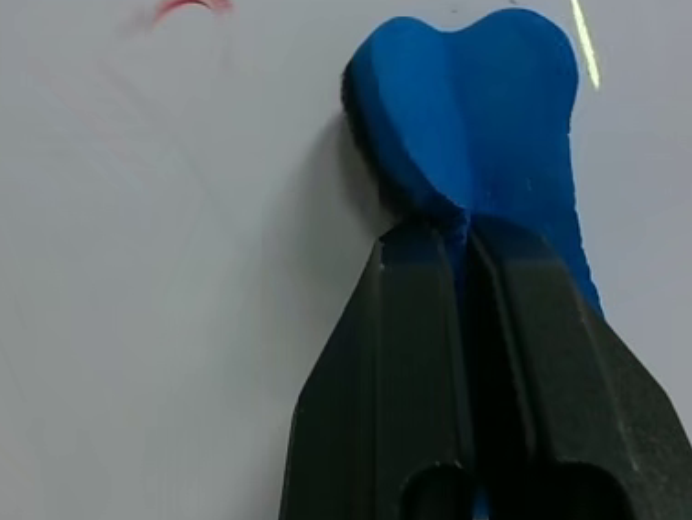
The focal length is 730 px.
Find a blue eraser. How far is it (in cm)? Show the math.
Pixel: (462, 108)
Endpoints: (380, 175), (569, 157)
Apparent size = √((569 - 380)² + (175 - 157)²) = 190 px
Actual size ≈ 2.8 cm
Distance = focal length × actual size / apparent size = 730 × 2.8 / 190 = 10.8 cm
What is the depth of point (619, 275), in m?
0.123
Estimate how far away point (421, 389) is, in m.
0.063
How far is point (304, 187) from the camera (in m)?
0.115
